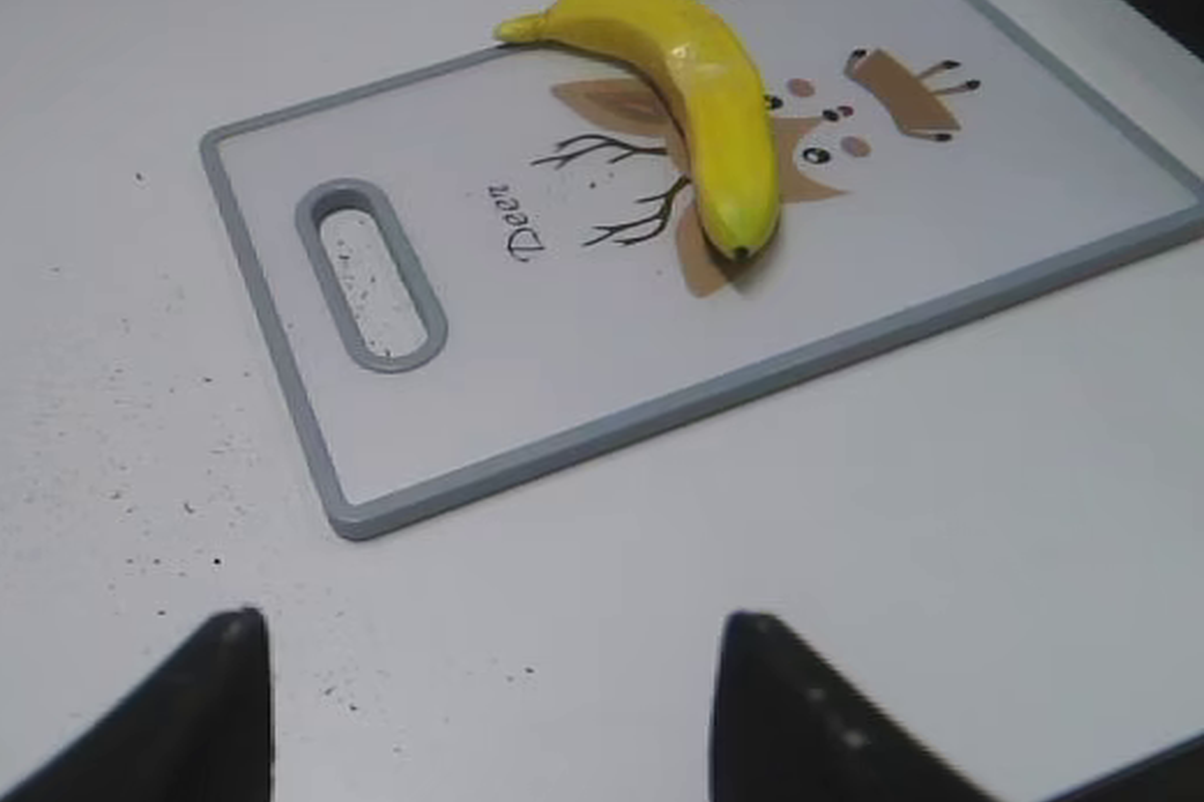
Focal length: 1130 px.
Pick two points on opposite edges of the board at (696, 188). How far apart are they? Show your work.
Physical size ≈ 35.5 cm
Opposite edges: (265, 343), (1058, 60)
Size in pixels = √((1058 - 265)² + (343 - 60)²) = 842 px
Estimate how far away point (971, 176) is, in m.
0.451
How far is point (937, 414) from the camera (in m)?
0.394
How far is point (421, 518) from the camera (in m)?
0.384
